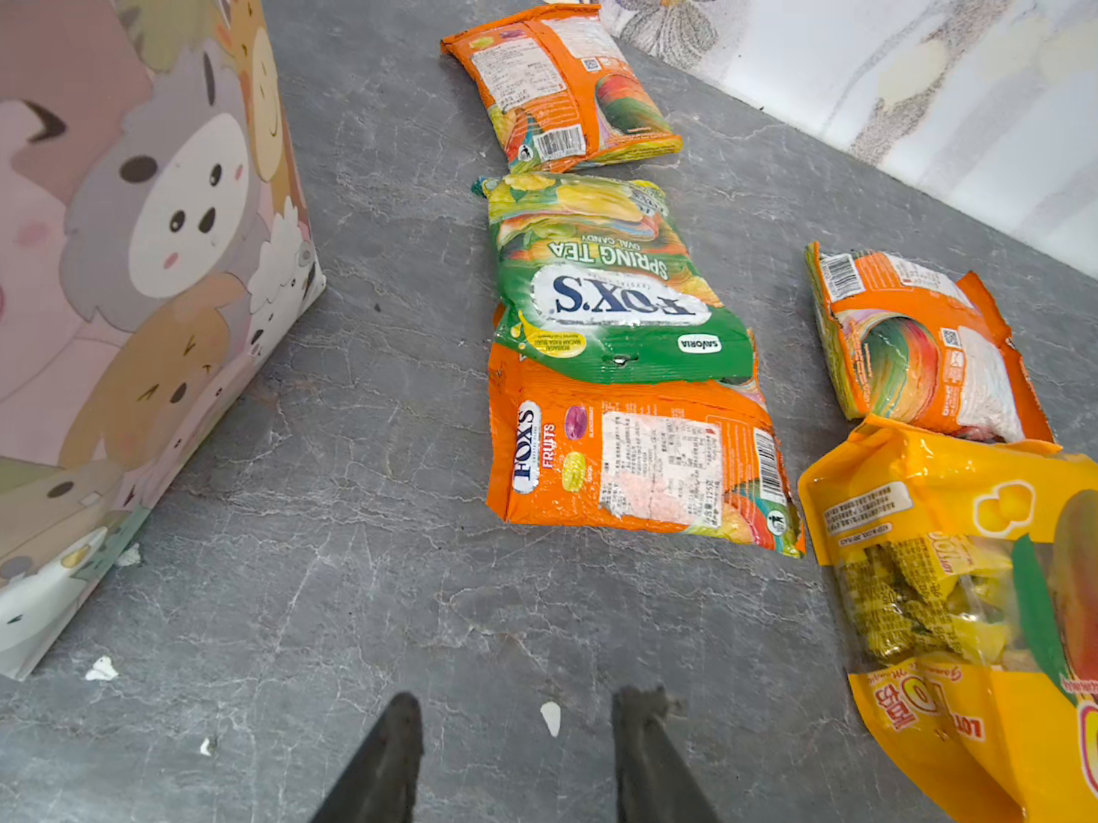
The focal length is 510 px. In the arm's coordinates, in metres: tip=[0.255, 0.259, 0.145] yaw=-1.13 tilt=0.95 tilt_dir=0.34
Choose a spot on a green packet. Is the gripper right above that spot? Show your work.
Green packet: at (617, 313)
Where the gripper would land: (462, 716)
Offset right in the picture ~ 0.065 m
Offset up in the picture ~ 0.164 m
Picture right, in the arm's axes = (cos(yaw), sin(yaw)) = (cos(-1.13), sin(-1.13)) = (0.427, -0.904)
Picture up, in the arm's axes = (-sin(yaw), cos(yaw)) = (0.904, 0.427)
Move = offset right * picture right + offset up * picture up = 0.065 * (0.427, -0.904) + 0.164 * (0.904, 0.427) = (0.176, 0.011) m
Goal = tip + move = (0.255, 0.259) + (0.176, 0.011) = (0.431, 0.270) m
Length of the move = sqrt(0.176**2 + 0.011**2) = 0.176 m
Lined up (within 0.02 m)? 0.176 >= 0.02, so no
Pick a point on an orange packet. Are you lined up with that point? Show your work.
Orange packet: at (632, 457)
Where the gripper would land: (462, 716)
Offset right in the picture ~ 0.073 m
Offset up in the picture ~ 0.101 m
Picture right, in the arm's axes = (cos(yaw), sin(yaw)) = (cos(-1.13), sin(-1.13)) = (0.427, -0.904)
Picture up, in the arm's axes = (-sin(yaw), cos(yaw)) = (0.904, 0.427)
Move = offset right * picture right + offset up * picture up = 0.073 * (0.427, -0.904) + 0.101 * (0.904, 0.427) = (0.122, -0.023) m
Goal = tip + move = (0.255, 0.259) + (0.122, -0.023) = (0.377, 0.236) m
Length of the move = sqrt(0.122**2 + (-0.023)**2) = 0.124 m
Lined up (within 0.02 m)? 0.124 >= 0.02, so no
